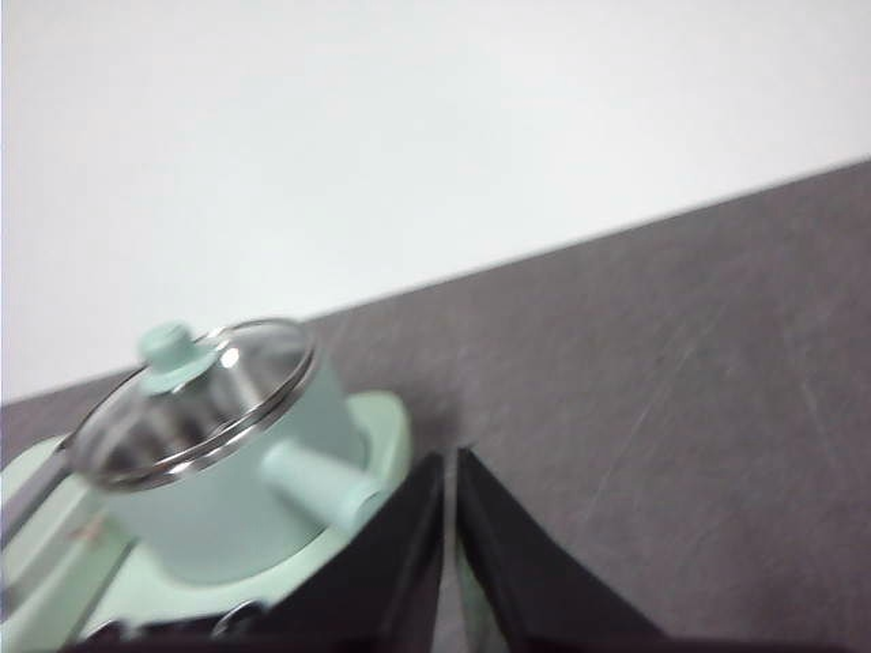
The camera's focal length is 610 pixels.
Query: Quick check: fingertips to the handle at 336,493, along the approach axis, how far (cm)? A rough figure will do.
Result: 13 centimeters.
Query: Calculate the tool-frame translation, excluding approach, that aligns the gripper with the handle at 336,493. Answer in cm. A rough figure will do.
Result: Left by 5 centimeters and down by 10 centimeters.
